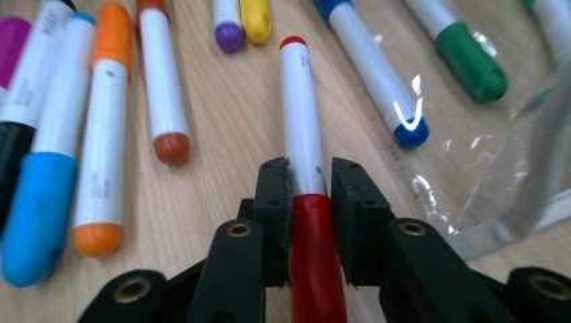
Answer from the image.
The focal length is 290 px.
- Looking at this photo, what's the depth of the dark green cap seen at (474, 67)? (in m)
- 0.149 meters
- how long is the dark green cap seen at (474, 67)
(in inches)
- 1.9 inches
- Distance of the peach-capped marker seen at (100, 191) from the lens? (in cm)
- 10.9 centimeters
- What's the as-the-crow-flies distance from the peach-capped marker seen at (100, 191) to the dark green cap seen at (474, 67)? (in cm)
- 18.2 centimeters
